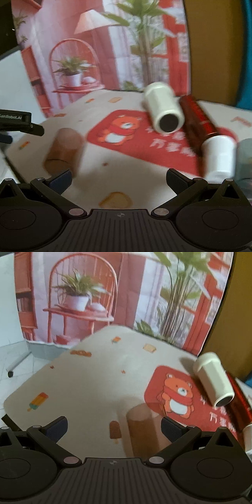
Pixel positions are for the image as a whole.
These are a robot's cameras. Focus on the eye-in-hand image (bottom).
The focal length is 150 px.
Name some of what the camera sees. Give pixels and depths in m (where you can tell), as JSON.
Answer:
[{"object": "red bottle", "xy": [240, 403]}, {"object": "red mat", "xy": [174, 376], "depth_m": 0.392}, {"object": "white cup", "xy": [213, 380], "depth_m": 0.321}, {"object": "brown cup", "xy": [143, 426], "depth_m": 0.262}, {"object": "bench", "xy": [81, 387], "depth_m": 0.301}]

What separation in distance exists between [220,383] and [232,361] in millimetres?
371

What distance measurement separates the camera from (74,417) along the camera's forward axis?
0.25 meters

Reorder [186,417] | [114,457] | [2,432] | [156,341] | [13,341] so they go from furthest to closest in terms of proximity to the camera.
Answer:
[13,341], [156,341], [186,417], [114,457], [2,432]

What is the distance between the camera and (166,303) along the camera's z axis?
1.962 ft

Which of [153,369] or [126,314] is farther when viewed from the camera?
[126,314]

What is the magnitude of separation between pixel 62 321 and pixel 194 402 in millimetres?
810

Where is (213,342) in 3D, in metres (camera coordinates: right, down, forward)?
(0.447, -0.181, 0.619)

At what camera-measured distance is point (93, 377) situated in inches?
12.96

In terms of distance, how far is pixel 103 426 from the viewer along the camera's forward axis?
24.7 cm

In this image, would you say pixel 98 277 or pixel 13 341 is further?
pixel 13 341

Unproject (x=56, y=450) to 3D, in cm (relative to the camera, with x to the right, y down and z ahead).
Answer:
(-3.5, 3.8, 6.2)

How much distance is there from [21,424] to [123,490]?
0.26 m

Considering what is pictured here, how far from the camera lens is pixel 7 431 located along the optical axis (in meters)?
0.07

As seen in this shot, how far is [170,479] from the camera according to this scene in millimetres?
46

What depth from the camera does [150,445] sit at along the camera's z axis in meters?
0.24

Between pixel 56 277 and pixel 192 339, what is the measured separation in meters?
0.80

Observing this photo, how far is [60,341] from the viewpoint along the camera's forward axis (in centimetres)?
86.8
